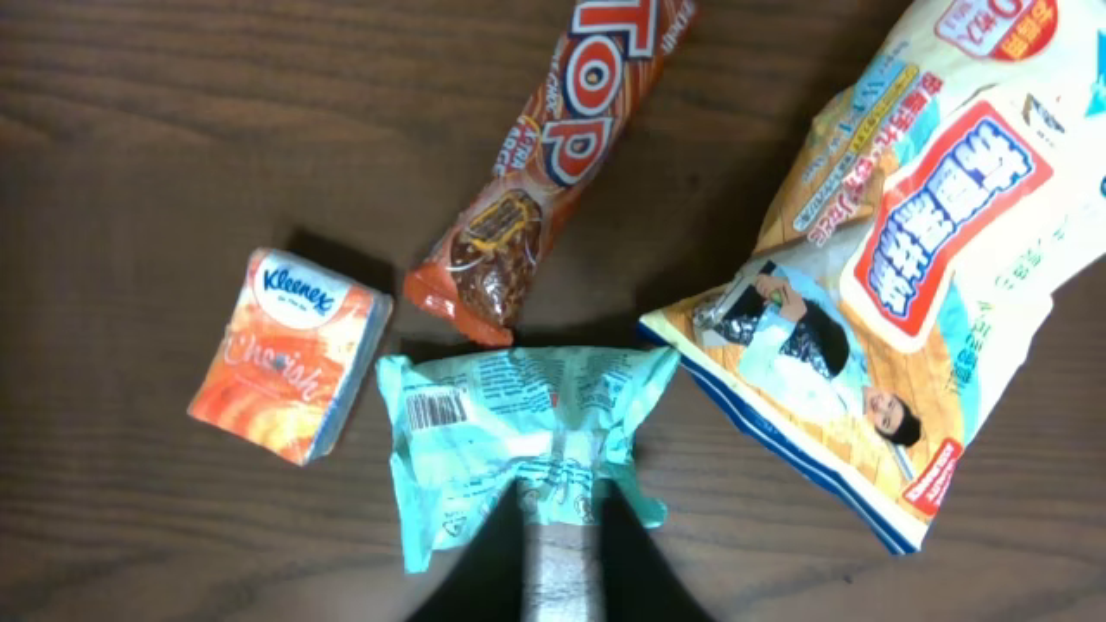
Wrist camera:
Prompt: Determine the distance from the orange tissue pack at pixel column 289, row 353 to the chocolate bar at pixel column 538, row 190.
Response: approx. 11.4 centimetres

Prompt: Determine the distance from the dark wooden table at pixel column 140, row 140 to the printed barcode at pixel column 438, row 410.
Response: approx. 18.5 centimetres

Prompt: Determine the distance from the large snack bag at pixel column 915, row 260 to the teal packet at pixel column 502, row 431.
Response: approx. 16.3 centimetres

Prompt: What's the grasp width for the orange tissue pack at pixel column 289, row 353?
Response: approx. 5.4 centimetres

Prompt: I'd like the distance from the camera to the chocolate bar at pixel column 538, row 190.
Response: approx. 21.9 centimetres

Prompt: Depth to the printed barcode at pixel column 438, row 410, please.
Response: approx. 21.4 centimetres

